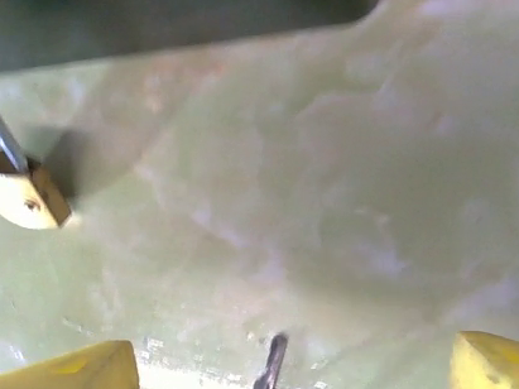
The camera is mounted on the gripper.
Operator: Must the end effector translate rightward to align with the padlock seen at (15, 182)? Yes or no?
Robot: no
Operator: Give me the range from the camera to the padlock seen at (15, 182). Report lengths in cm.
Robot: 15.9 centimetres, roughly.
